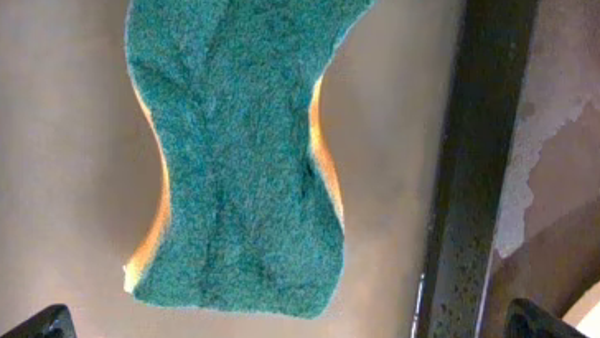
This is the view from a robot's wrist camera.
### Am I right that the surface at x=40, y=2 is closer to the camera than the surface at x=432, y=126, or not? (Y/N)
Y.

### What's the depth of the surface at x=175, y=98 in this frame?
6.4 in.

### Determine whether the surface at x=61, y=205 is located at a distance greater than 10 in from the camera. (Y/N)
N.

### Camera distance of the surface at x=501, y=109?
6.8 in.

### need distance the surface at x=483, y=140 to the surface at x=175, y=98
4.1 in.

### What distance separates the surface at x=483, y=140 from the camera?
7.3 in.

